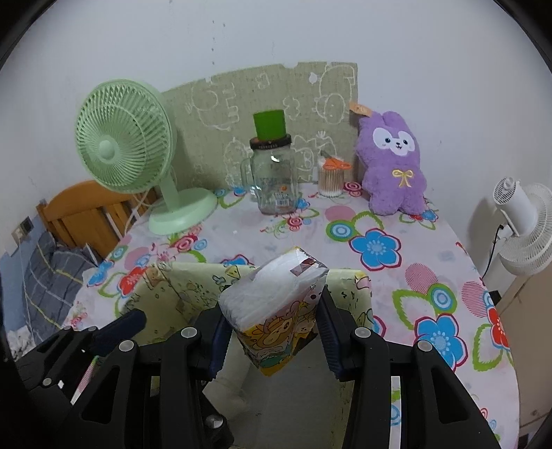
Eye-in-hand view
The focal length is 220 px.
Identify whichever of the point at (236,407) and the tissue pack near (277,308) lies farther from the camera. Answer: the point at (236,407)
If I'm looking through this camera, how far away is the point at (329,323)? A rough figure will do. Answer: around 83 mm
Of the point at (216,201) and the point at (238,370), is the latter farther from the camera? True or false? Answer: false
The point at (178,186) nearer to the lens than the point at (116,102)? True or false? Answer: false
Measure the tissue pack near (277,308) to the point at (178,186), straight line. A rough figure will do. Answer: around 561 mm
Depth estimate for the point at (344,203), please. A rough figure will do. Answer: around 412 mm
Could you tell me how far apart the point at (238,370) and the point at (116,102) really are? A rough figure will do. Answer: around 377 mm
